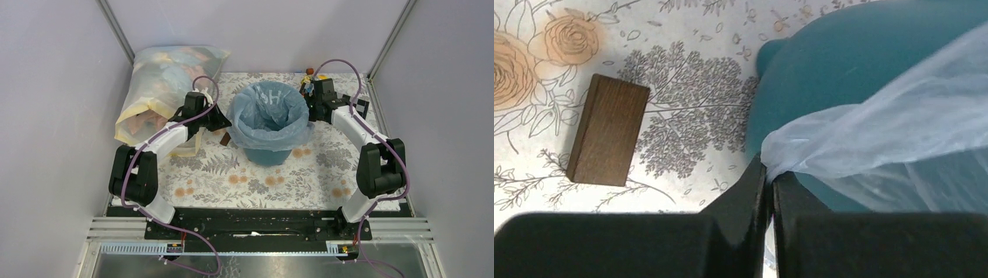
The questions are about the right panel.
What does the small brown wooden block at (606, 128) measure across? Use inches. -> 1.2 in.
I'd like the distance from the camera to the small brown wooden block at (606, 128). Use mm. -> 206 mm.
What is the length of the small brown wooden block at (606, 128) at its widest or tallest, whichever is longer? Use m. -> 0.060 m.
